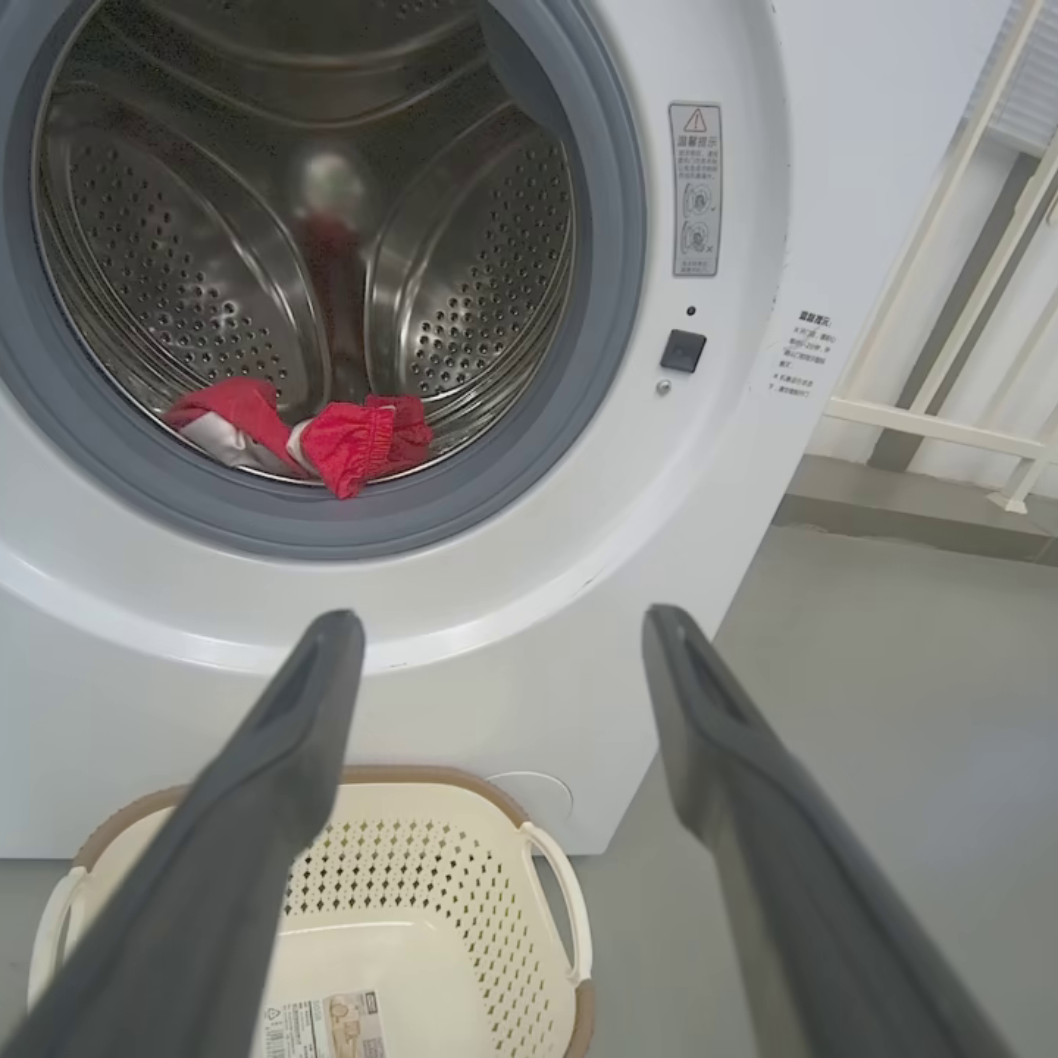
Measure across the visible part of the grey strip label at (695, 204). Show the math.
Real size ~ 8.0 cm
Edge pixels: (695, 103), (695, 276)
Size in the image = 276 - 103 = 173 px
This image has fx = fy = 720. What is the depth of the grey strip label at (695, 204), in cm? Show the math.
Distance = focal length * real size / size in the image = 720 * 8.0 / 173 = 33.3 cm
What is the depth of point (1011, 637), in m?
1.113
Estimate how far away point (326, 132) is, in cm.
57.5
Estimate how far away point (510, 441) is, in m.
0.416
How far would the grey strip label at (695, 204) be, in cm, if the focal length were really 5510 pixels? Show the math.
Distance = focal length * real size / size in the image = 5510 * 8.0 / 173 = 254.8 cm
